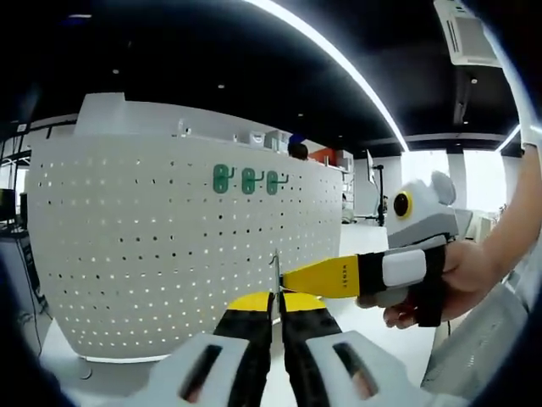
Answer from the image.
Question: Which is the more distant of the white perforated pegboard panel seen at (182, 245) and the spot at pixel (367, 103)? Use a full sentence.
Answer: For the white perforated pegboard panel seen at (182, 245) versus the spot at pixel (367, 103), the deeper object is the spot at pixel (367, 103).

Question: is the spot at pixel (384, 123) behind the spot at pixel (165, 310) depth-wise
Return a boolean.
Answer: true

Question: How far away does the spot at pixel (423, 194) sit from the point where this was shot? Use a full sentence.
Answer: The spot at pixel (423, 194) is at a depth of 0.12 metres.

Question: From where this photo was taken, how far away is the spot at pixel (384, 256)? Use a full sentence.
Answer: The estimated depth of the spot at pixel (384, 256) from the camera is 0.09 metres.

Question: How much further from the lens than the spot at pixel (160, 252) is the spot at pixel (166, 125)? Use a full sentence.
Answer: From the viewpoint, the spot at pixel (166, 125) is farther than the spot at pixel (160, 252) by approximately 1.89 metres.

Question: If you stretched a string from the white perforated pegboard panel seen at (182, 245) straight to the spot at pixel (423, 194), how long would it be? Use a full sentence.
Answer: The distance separating the white perforated pegboard panel seen at (182, 245) and the spot at pixel (423, 194) is roughly 0.30 metres.

